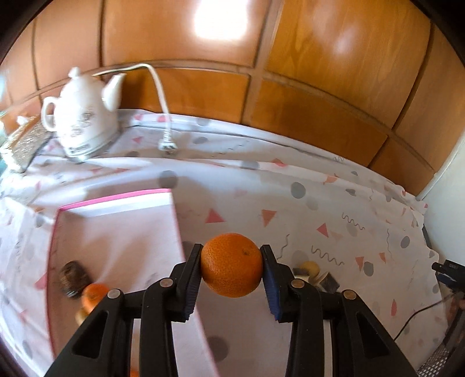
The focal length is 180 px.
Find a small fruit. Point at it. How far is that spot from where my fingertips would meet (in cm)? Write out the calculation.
Where the fingertips would meet: at (231, 249), depth ≈ 13.1 cm
Small fruit: at (231, 263), depth ≈ 9.0 cm
Ahead = object depth - fingertip depth = 9.0 - 13.1 = -4.1 cm
Right of the fingertips ≈ 0.0 cm
Down from the fingertips ≈ -0.3 cm
Total distance = √(ahead² + right² + down²) = √((-4.1)² + 0.0² + (-0.3)²) = 4.1 cm
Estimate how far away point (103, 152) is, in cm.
29.1
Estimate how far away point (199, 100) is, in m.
0.338
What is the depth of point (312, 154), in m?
0.379
